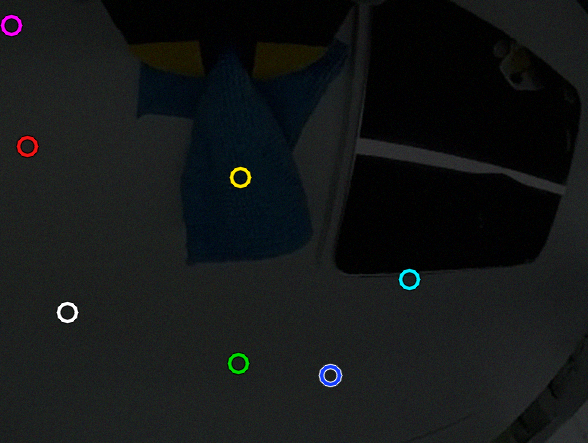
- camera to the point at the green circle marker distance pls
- 197 millimeters
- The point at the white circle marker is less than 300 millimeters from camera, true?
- yes
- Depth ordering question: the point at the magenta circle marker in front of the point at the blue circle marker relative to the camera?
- yes
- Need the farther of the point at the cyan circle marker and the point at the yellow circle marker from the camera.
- the point at the cyan circle marker
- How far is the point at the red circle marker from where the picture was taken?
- 109 millimeters
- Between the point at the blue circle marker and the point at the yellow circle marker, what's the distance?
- 184 millimeters
